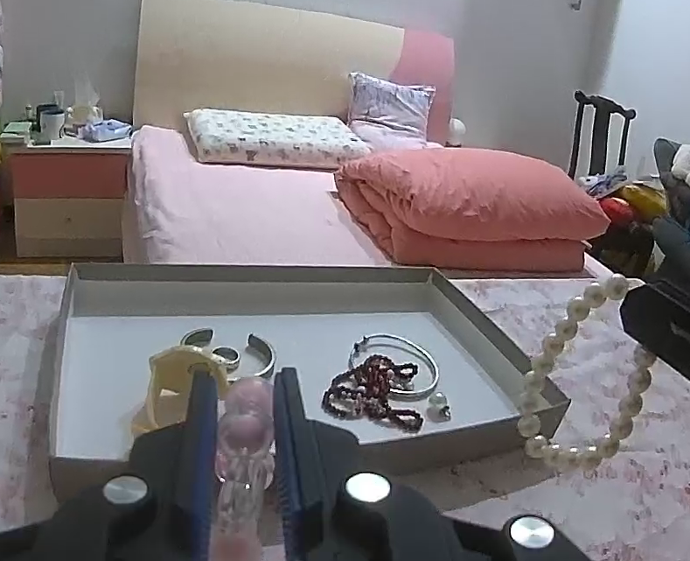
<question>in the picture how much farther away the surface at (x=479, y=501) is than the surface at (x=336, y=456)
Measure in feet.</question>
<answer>0.7</answer>
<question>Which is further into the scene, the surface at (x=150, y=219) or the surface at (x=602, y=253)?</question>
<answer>surface at (x=602, y=253)</answer>
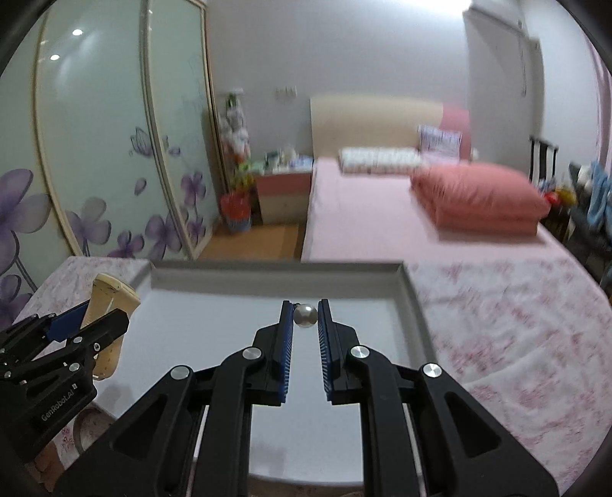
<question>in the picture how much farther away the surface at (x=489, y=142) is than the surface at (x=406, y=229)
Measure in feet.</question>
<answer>2.3</answer>
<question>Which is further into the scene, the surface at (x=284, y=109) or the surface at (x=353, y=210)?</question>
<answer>surface at (x=284, y=109)</answer>
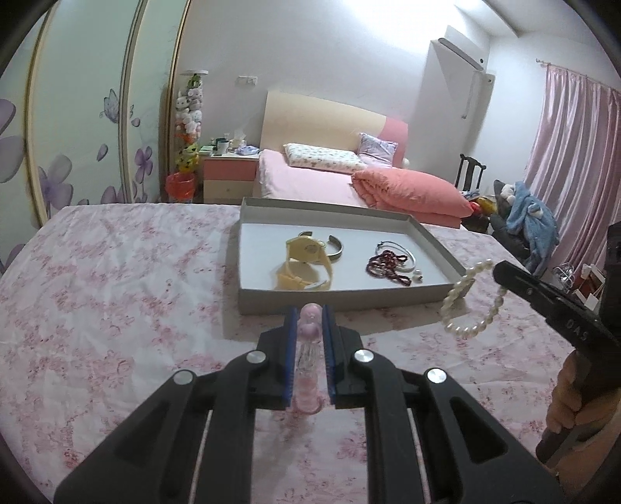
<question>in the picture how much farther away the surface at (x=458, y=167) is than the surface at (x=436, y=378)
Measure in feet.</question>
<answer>8.3</answer>
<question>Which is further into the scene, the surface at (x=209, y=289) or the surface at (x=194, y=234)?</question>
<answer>surface at (x=194, y=234)</answer>
